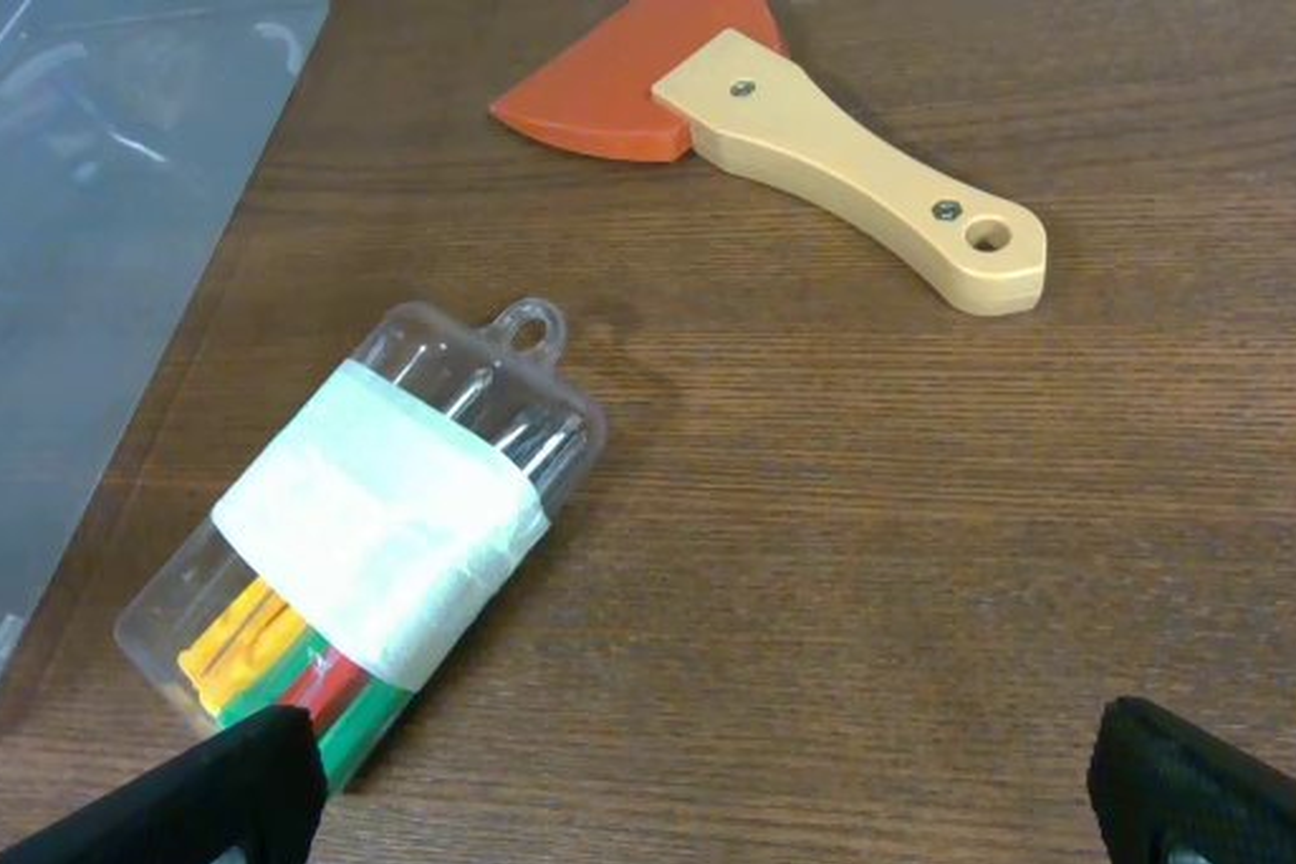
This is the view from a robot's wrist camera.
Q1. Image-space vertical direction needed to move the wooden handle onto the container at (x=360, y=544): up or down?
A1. down

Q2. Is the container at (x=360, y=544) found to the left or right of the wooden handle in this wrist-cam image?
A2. left

